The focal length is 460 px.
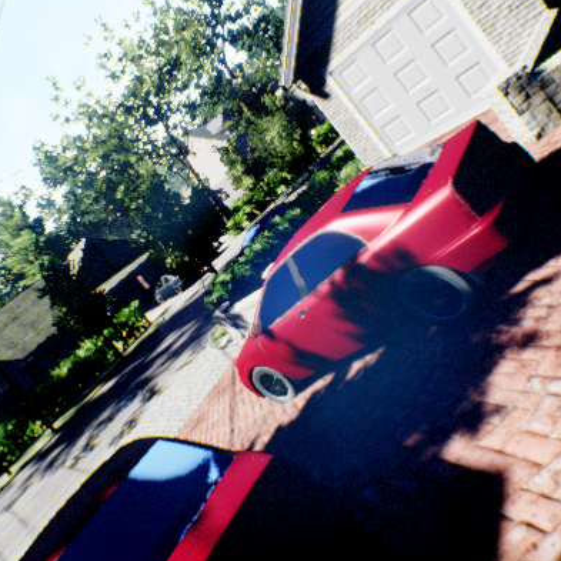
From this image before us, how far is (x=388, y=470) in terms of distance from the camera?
12.8 ft

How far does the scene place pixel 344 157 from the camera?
18160mm

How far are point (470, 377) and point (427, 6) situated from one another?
30.9 ft

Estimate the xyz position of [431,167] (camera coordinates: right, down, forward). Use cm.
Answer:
(148, -114, 469)

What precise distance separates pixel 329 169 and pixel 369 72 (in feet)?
19.1

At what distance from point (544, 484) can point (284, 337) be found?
3.46 m

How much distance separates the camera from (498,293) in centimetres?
455

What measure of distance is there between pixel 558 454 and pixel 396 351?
91.7 inches

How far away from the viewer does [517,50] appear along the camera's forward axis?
9.97 m

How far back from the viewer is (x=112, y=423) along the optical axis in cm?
1554

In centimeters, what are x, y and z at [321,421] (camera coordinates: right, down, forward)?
(43, 155, 542)

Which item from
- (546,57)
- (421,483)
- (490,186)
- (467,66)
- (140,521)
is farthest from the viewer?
(467,66)

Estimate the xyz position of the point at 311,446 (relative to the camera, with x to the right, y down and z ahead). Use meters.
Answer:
(0.30, 1.74, 5.17)

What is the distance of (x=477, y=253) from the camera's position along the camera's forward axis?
421 centimetres

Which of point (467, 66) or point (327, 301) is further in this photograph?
point (467, 66)

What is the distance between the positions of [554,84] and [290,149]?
15.3 meters

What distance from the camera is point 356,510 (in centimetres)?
381

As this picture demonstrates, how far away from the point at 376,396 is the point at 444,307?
3.62ft

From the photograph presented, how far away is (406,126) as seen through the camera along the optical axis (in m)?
12.1

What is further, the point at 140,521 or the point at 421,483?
the point at 421,483

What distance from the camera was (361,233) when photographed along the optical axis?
15.5 ft

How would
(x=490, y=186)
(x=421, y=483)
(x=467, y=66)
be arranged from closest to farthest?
(x=421, y=483)
(x=490, y=186)
(x=467, y=66)

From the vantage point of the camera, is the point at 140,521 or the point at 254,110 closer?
the point at 140,521
